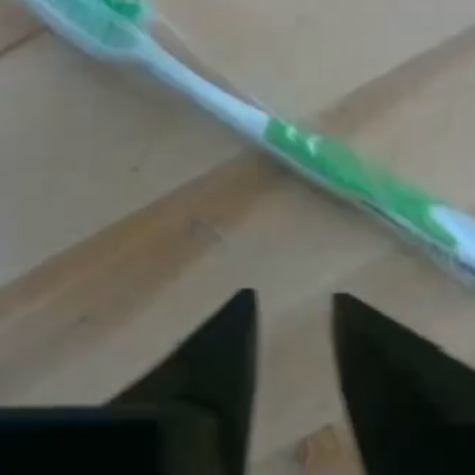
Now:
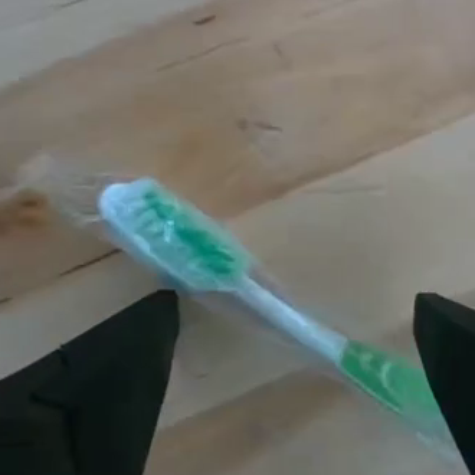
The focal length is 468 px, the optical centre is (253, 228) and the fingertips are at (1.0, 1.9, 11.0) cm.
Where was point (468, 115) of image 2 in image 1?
out of view
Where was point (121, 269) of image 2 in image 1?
[48, 55]
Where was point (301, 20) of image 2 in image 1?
out of view
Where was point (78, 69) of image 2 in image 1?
out of view
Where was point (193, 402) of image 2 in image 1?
[124, 203]
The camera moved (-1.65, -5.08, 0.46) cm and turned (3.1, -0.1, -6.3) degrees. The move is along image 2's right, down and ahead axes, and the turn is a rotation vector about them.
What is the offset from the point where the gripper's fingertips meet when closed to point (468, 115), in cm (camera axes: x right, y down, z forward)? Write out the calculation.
Same point in image 1: out of view, so can't triangulate
Estimated depth ≈ 11.5 cm
Right of the camera = (x − centre x) × depth ÷ focal length = (468 − 253) × 11.5 ÷ 468 = 5.3 cm
Down from the camera = (y − centre y) × depth ÷ focal length = (115 − 228) × 11.5 ÷ 468 = -2.8 cm
From the fingertips = (right, down, depth) − fingertips = (5.3, -2.8, 11.5) − (1.0, 1.9, 11.0) = (4.3, -4.7, 0.5) cm
Between the fingers? no
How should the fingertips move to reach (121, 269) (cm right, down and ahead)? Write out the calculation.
Same point in image 1: (48, 55)
Lens distortion: small
Without the rotation = (48, 55) rotated by (-3.1, 0.1, 6.3) degrees = (71, 63)
Parallax in y = 63 − 269 = -206 px
Pixels from centre = 63 − 228 = -165 px
Depth = (focal length × move down − pixels from centre × move ahead) ÷ parallax = (468 × (-5.08) − (-165) × 0.46) ÷ (-206) = (-2377.44 − (-75.9)) ÷ (-206) = -2301.54 ÷ (-206) = 11.2 cm
Right of the camera = (x − centre x) × depth ÷ focal length = (121 − 253) × 11.2 ÷ 468 = -3.2 cm
Down from the camera = (y − centre y) × depth ÷ focal length = (269 − 228) × 11.2 ÷ 468 = 1.0 cm
From the fingertips = (right, down, depth) − fingertips = (-3.2, 1.0, 11.2) − (1.0, 1.9, 11.0) = (-4.2, -0.9, 0.2) cm
Between the fingers? maybe
